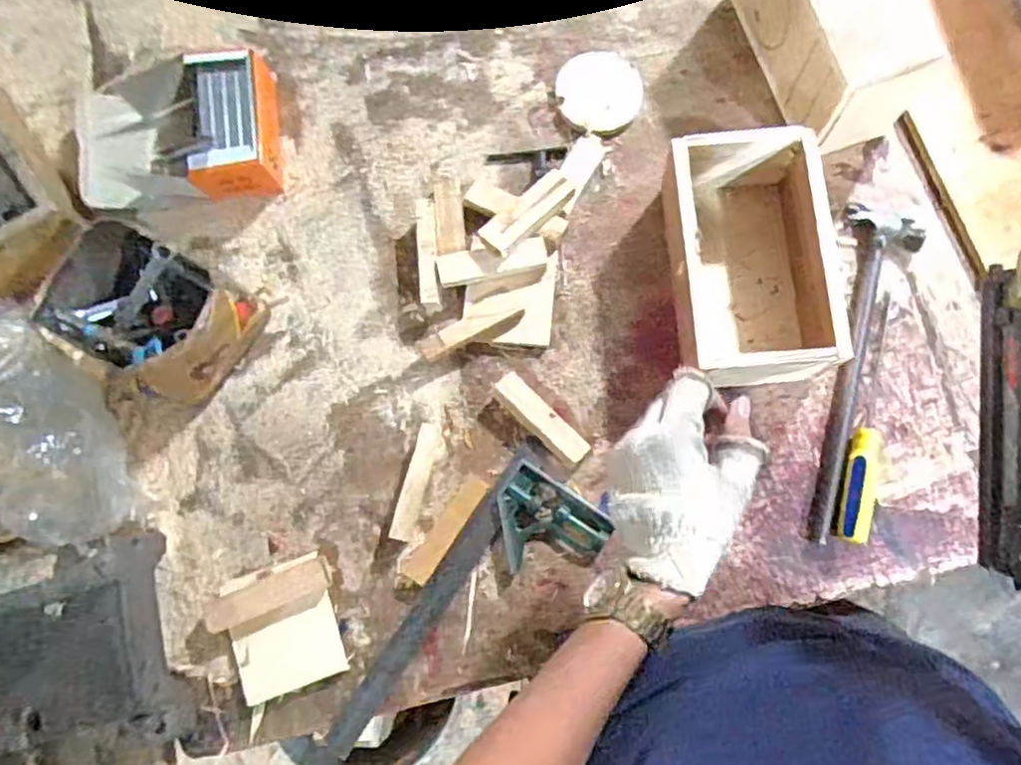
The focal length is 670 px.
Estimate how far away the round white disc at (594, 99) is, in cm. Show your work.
Edge pixels: (553, 93), (645, 93)
True size ≈ 8.7 cm
Apparent size = 645 - 553 = 92 px
Distance from the camera = focal length · true size / apparent size = 670 · 8.7 / 92 = 63.4 cm
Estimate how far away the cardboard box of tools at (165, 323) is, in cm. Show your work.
Edge pixels: (58, 261), (233, 371)
True size ≈ 17.0 cm
Apparent size = √((233 - 58)² + (371 - 261)²) = 207 px
Distance from the camera = focal length · true size / apparent size = 670 · 17.0 / 207 = 55.0 cm
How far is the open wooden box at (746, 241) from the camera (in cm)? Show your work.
Edge pixels: (738, 130), (770, 385)
True size ≈ 21.6 cm
Apparent size = √((770 - 738)² + (385 - 130)²) = 257 px
Distance from the camera = focal length · true size / apparent size = 670 · 21.6 / 257 = 56.3 cm
